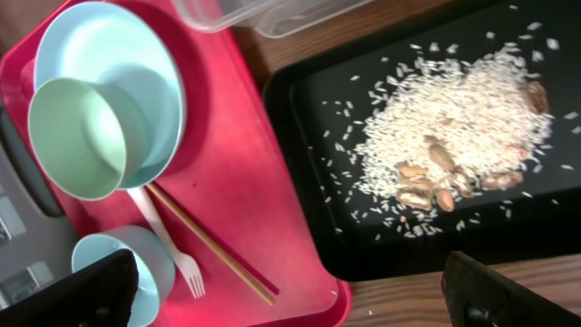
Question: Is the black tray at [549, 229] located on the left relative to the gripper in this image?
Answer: no

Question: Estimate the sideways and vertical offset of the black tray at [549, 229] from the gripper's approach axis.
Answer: right: 20.0 cm / down: 8.7 cm

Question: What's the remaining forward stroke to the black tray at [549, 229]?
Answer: about 12.6 cm

